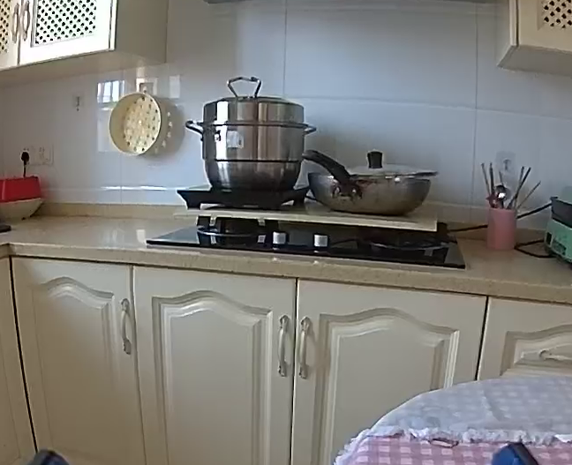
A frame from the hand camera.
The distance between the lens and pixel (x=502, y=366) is 1.06 metres.
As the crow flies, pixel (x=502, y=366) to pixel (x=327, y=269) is 0.43 metres.
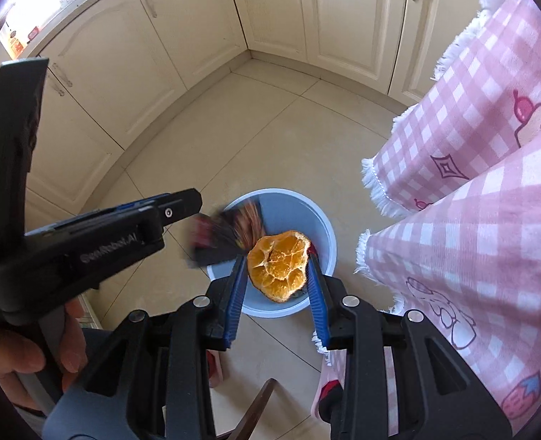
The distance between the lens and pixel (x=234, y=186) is 0.74 metres.
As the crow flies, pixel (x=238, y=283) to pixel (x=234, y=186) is 0.67 metres.
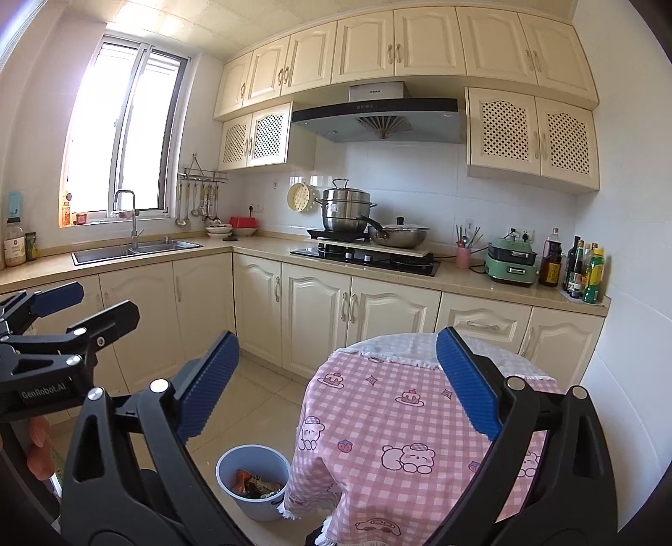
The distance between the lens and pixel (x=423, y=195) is 1.50 metres.
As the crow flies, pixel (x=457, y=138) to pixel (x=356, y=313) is 1.12 metres.
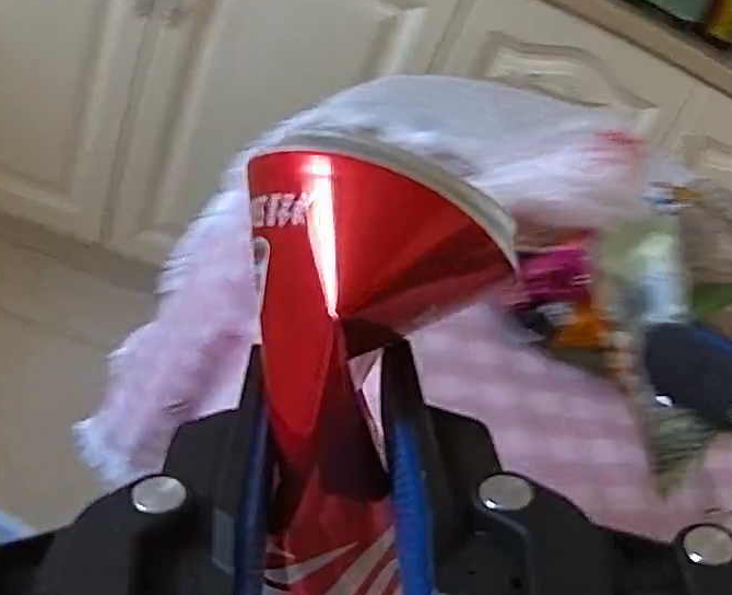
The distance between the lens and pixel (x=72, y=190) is 1.05 metres.
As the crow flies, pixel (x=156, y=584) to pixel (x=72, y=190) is 1.11 metres.
